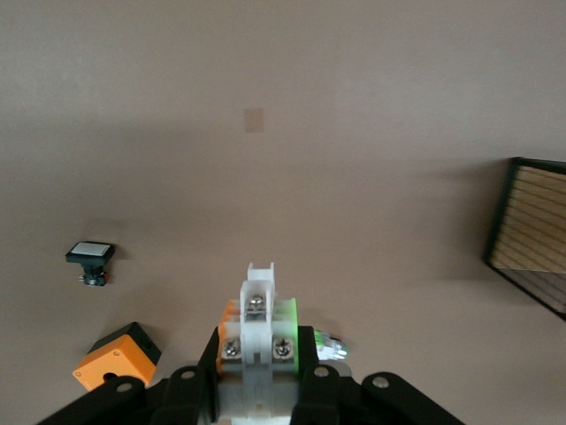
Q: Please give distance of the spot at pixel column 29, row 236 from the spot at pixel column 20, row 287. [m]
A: It's about 0.083 meters.
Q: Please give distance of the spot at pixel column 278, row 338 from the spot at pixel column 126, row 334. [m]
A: It's about 0.441 meters.
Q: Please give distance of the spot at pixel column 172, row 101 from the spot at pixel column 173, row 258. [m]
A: It's about 0.212 meters.
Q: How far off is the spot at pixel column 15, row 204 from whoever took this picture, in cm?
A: About 45.2 centimeters from the camera.
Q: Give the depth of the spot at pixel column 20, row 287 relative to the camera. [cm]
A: 48.9 centimeters from the camera.
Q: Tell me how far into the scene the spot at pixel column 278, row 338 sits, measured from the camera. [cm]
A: About 12.8 centimeters.
